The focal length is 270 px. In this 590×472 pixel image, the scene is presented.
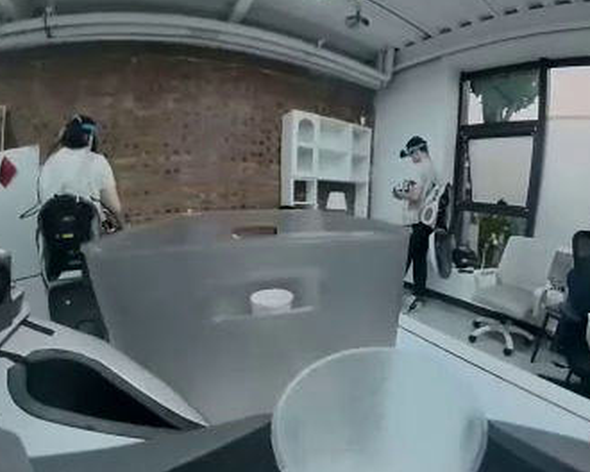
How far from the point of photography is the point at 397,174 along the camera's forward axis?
304.6 centimetres

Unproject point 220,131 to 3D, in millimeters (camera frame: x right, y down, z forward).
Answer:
(-740, -1007, 2726)

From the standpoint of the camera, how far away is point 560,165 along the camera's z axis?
1.629m

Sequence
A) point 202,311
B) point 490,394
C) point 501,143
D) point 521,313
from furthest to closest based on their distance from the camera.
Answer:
1. point 501,143
2. point 521,313
3. point 490,394
4. point 202,311

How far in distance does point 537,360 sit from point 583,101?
2281mm

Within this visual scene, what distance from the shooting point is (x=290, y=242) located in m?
0.176

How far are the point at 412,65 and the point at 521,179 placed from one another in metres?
1.826

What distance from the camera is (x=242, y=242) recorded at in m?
0.172

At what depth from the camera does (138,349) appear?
175 millimetres

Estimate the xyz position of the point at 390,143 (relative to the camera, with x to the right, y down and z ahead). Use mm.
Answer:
(1093, -1153, 3136)

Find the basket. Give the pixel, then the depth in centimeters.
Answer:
(174, 308), 17.3 centimeters

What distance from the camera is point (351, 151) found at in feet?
9.900

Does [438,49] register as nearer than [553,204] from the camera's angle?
No

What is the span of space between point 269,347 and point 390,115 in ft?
11.568

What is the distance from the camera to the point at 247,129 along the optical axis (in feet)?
9.273

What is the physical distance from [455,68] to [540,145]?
1.290 metres

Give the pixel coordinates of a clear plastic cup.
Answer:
(379,424)

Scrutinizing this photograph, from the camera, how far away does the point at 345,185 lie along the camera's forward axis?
3262 millimetres

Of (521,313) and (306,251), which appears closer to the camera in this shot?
(306,251)
